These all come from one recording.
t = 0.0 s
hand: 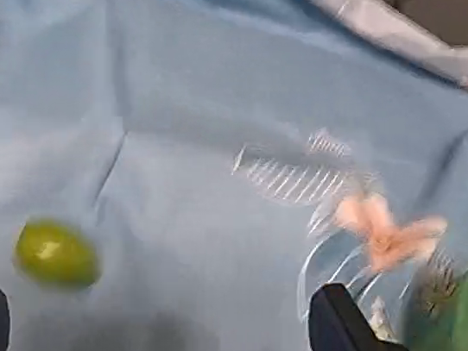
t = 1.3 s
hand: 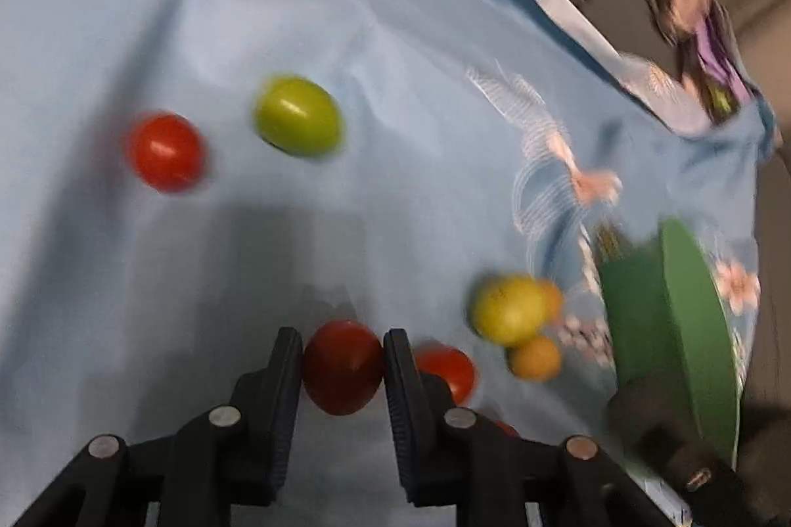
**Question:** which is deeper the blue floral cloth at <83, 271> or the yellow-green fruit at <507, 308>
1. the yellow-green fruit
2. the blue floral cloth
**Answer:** 1.

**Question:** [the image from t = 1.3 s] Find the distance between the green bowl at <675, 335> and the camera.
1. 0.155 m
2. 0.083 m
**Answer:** 1.

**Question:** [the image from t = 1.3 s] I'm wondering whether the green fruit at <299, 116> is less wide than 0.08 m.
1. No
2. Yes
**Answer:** 2.

